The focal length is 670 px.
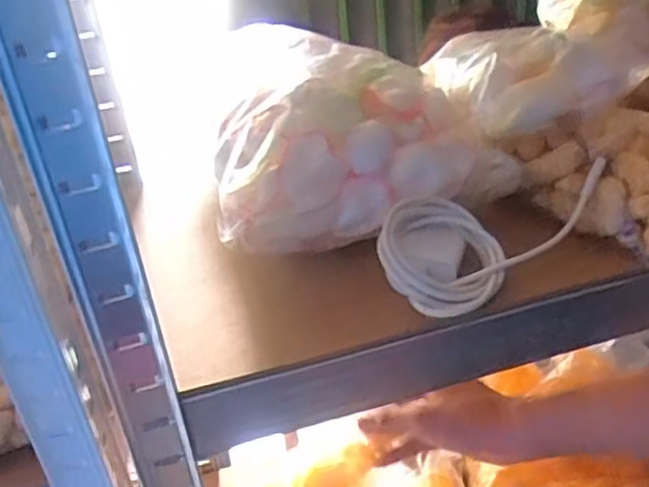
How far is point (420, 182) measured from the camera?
0.45m

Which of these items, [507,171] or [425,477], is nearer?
[507,171]

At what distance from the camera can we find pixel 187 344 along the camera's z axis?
0.40 m

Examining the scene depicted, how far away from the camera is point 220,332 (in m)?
0.41

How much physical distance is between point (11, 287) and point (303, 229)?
0.577 feet

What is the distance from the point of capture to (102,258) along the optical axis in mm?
312

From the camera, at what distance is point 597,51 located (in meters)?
0.45

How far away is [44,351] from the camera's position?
383mm

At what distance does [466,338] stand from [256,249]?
14.4 cm

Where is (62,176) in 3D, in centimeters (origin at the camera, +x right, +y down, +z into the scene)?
(-11.3, -2.9, 28.8)

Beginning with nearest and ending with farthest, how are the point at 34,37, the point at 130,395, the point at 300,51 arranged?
the point at 34,37, the point at 130,395, the point at 300,51

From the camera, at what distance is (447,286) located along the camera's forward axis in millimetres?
404

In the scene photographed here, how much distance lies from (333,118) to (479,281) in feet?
0.48

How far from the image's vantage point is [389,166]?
0.45 meters

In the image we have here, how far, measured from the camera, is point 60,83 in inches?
10.49

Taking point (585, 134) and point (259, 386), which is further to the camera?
point (585, 134)

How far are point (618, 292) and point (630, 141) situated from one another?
0.10 m

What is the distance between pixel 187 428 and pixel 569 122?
32.2cm

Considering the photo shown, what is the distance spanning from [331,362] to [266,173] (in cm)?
12.5

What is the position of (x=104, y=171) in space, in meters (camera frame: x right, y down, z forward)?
(-0.096, -0.031, 0.292)

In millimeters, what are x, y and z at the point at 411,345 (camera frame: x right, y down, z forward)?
(51, 60, 398)

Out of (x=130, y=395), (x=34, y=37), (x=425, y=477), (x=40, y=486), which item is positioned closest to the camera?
(x=34, y=37)

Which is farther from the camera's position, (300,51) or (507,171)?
(300,51)
